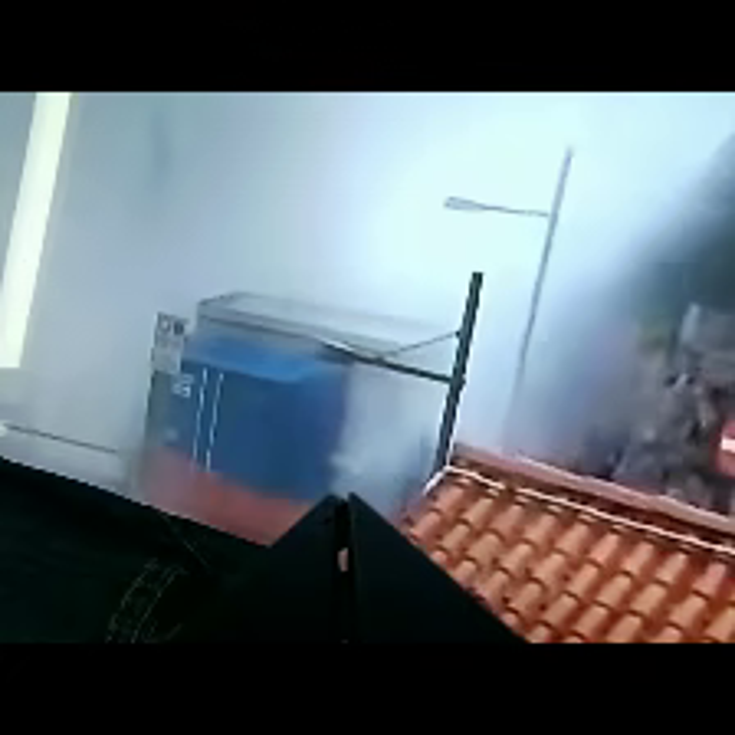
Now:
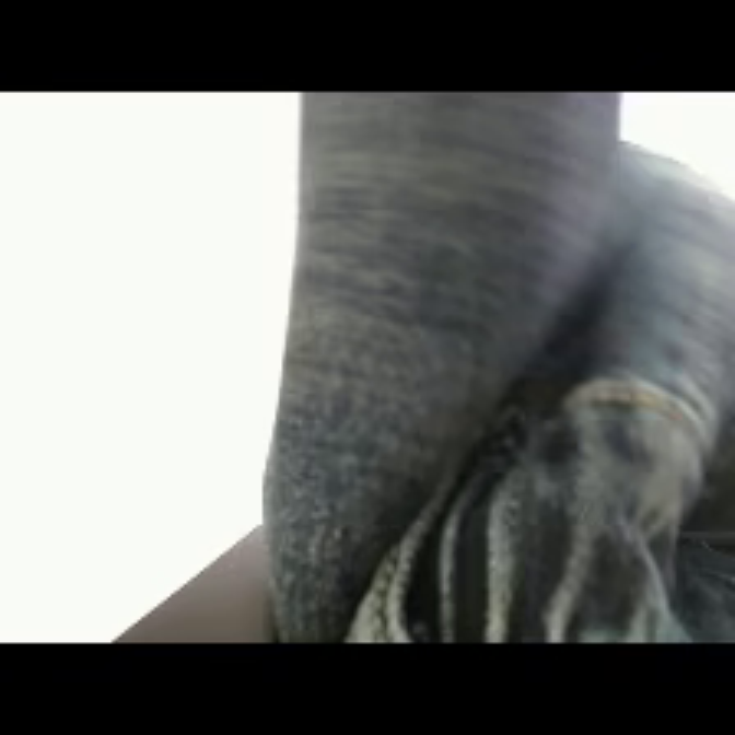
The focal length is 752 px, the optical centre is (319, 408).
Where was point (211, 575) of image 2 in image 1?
on the gripper
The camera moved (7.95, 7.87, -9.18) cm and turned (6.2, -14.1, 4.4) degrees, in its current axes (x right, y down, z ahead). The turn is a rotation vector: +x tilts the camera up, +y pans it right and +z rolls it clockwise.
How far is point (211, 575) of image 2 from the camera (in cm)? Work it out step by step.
In image 1: it moves with the camera, so can't triangulate
Depth by eye ≈ 12.1 cm
